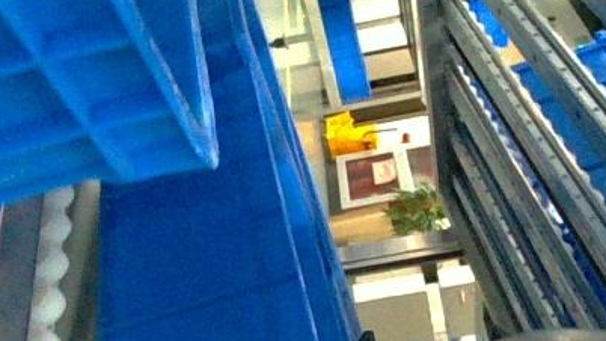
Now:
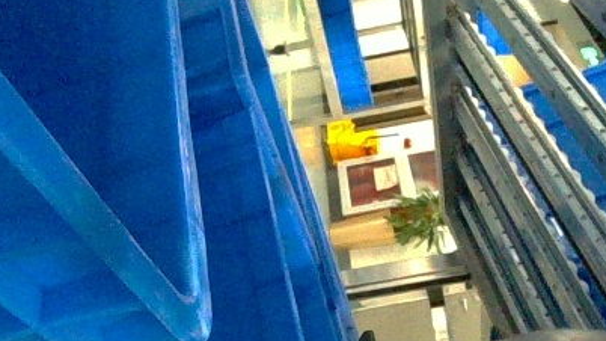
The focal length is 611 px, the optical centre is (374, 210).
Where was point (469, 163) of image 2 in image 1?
[461, 140]
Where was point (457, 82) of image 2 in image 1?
[449, 60]
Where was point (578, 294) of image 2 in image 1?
[562, 257]
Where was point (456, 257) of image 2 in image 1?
[449, 233]
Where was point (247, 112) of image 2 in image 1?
[247, 69]
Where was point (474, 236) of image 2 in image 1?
[467, 213]
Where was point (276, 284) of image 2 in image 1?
[274, 214]
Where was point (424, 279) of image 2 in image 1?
[418, 255]
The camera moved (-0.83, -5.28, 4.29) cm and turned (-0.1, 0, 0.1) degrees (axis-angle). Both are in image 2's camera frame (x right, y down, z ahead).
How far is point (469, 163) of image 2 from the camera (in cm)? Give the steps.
In image 1: (461, 140)
Lens distortion: small
With the camera's turn undone = (461, 140) rotated by (0.1, 0, -0.1) degrees = (461, 139)
Parallax in y = 139 - 163 = -24 px
Pixels from centre = 139 - 210 = -71 px
Depth = (focal length * move down - pixels from centre * move ahead) / parallax = (611 * (-5.28) - (-71) * 4.29) / (-24) = (-3226.08 - (-304.59)) / (-24) = -2921.49 / (-24) = 121.7 cm
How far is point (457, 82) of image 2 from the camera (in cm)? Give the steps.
In image 1: (449, 60)
Lens distortion: small
With the camera's turn undone = (449, 60) rotated by (0.1, 0, -0.1) degrees = (449, 59)
Parallax in y = 59 - 82 = -23 px
Pixels from centre = 59 - 210 = -151 px
Depth = (focal length * move down - pixels from centre * move ahead) / parallax = (611 * (-5.28) - (-151) * 4.29) / (-23) = (-3226.08 - (-647.79)) / (-23) = -2578.29 / (-23) = 112.1 cm
